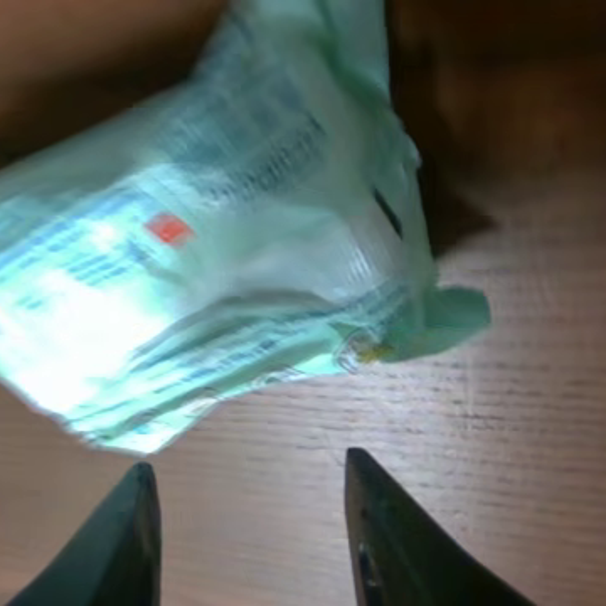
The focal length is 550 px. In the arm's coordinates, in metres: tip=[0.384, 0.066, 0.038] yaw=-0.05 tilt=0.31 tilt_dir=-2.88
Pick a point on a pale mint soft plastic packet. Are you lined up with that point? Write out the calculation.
Pale mint soft plastic packet: pixel (186, 263)
Where the gripper would land: (296, 344)
Gap right in the image: about -0.014 m
Gap up in the image: about 0.037 m
Image right, in the arm's axes = (cos(yaw), sin(yaw)) = (cos(-0.05), sin(-0.05)) = (0.999, -0.050)
Image up, in the arm's axes = (-sin(yaw), cos(yaw)) = (0.050, 0.999)
Move = gap right * image right + gap up * image up = -0.014 * (0.999, -0.050) + 0.037 * (0.050, 0.999) = (-0.012, 0.038) m
New position = tip + move = (0.384, 0.066) + (-0.012, 0.038) = (0.372, 0.104) m
Distance to move = sqrt((-0.012)^2 + 0.038^2) = 0.040 m
Lined up (within 0.02 m)? 0.040 >= 0.02, so no
